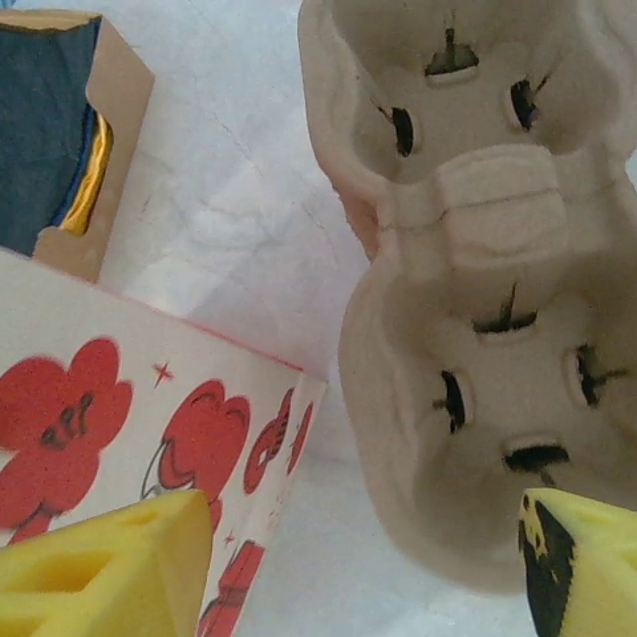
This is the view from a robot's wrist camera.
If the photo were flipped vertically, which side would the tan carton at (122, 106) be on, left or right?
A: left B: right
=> A: left
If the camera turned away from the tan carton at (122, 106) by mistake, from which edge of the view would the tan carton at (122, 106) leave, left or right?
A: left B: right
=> A: left
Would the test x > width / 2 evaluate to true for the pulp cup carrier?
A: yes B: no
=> A: yes
